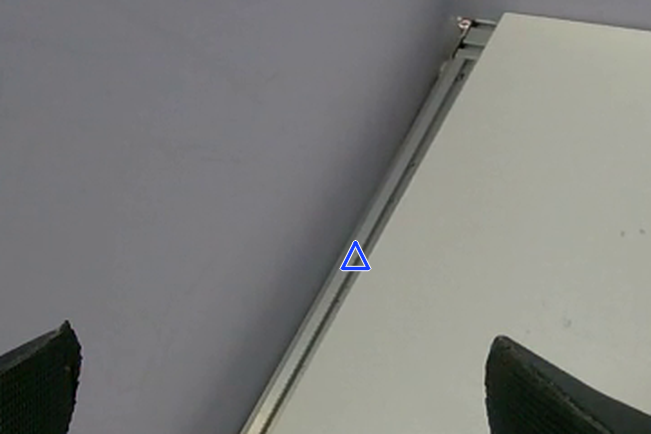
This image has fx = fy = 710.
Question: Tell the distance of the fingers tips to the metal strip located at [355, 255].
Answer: It's 16.5 in.

